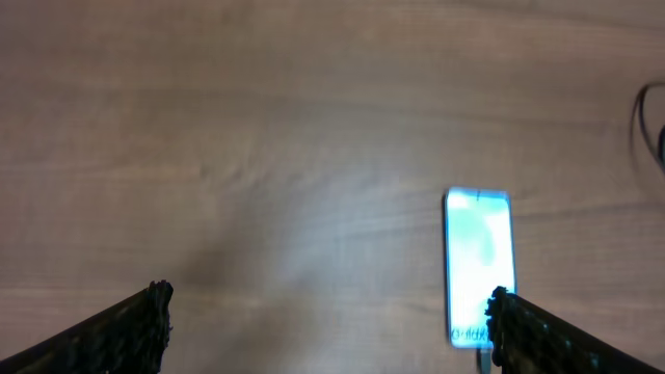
How far forward along the approach axis does the phone at column 479, row 265 sit relative to the gripper's fingertips?

21.1 centimeters

Where's the phone at column 479, row 265 relative to the claw, left or right?

right

